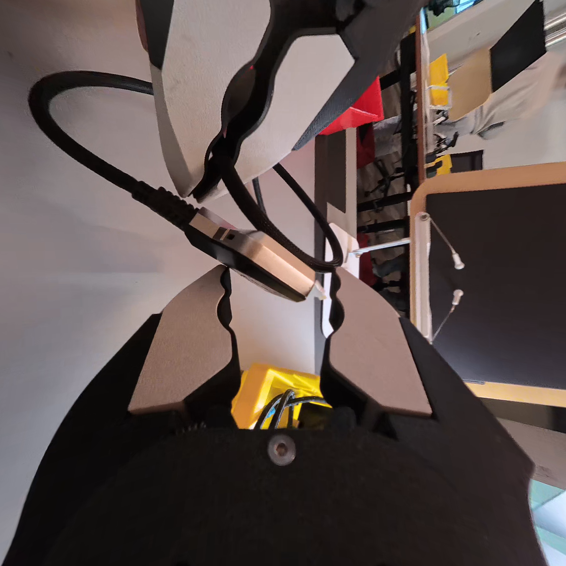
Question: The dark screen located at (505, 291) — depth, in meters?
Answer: 0.345 m

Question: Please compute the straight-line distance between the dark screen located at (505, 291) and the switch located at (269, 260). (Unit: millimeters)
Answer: 413 mm

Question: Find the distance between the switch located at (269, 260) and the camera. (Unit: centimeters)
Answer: 9.6 cm

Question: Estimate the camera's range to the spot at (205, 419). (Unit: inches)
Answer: 2.7 in

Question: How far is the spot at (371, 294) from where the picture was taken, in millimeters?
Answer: 105 mm

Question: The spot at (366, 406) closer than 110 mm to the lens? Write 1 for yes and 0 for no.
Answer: 1

